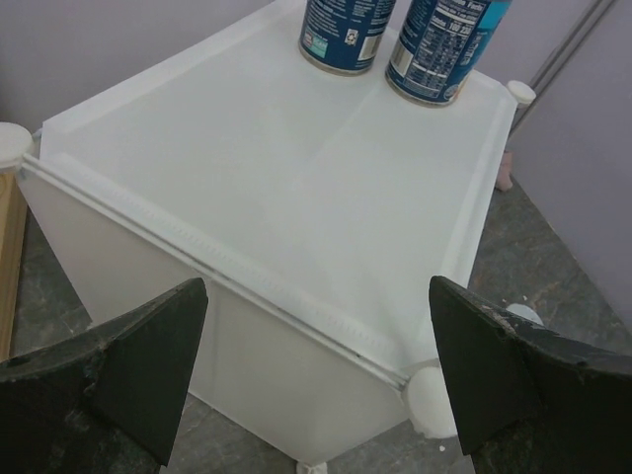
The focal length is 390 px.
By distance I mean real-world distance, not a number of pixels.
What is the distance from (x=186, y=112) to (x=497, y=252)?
63.4 cm

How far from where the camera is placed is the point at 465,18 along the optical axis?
12.83 inches

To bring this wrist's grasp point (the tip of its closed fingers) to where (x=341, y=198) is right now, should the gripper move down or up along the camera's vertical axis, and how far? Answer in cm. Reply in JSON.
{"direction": "up", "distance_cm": 4.7}

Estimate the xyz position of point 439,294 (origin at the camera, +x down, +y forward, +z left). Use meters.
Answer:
(0.020, 0.133, -0.041)

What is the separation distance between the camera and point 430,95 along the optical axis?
0.387m

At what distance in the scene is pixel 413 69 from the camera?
37.6 centimetres

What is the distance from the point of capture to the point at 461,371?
11.3cm

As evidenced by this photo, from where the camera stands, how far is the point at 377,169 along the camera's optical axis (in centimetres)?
31.6

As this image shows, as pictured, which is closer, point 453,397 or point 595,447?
point 595,447

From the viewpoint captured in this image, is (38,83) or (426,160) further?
(38,83)

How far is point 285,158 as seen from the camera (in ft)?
0.971

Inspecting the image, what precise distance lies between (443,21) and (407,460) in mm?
489

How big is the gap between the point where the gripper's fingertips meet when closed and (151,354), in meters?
0.065

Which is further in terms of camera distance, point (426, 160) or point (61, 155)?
point (426, 160)

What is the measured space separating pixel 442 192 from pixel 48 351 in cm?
29.0

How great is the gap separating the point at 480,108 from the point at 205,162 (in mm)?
305

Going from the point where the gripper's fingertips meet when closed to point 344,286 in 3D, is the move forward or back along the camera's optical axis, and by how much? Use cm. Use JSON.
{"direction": "forward", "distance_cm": 8.8}

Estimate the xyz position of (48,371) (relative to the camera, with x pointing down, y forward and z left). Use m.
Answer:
(0.024, 0.067, 0.048)

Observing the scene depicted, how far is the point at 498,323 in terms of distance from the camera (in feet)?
0.310

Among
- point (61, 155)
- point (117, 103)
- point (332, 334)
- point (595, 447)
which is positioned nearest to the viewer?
point (595, 447)

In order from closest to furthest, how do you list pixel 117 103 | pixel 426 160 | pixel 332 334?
pixel 332 334 < pixel 117 103 < pixel 426 160

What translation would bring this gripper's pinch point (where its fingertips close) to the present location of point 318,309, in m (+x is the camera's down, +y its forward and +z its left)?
(0.023, 0.074, 0.000)

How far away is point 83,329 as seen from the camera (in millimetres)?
475

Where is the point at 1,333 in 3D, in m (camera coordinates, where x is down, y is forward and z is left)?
(0.109, 0.429, 0.361)

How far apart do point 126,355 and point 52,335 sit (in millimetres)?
475

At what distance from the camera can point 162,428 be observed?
0.354 ft

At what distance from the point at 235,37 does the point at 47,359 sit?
0.379 metres
